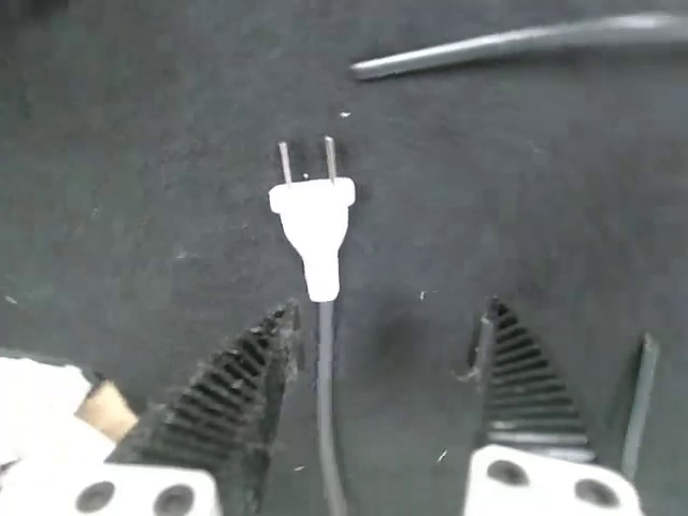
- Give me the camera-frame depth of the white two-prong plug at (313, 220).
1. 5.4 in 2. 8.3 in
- 1. 5.4 in
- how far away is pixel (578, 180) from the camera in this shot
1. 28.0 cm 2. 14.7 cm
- 2. 14.7 cm
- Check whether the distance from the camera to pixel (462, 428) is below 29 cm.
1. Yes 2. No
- 1. Yes
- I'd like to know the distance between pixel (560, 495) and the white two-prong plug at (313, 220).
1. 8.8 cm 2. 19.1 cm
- 1. 8.8 cm
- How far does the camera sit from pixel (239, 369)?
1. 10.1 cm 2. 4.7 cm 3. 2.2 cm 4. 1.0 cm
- 1. 10.1 cm
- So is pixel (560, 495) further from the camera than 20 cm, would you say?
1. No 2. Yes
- 1. No
